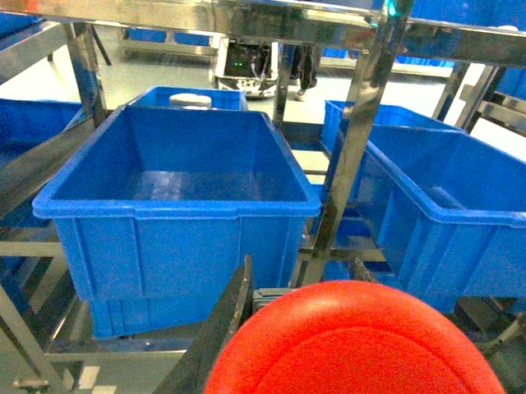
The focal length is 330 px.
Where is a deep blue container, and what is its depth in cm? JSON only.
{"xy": [173, 193], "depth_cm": 77.7}
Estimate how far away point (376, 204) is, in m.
0.673
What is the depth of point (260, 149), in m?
0.804
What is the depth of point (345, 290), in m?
0.071
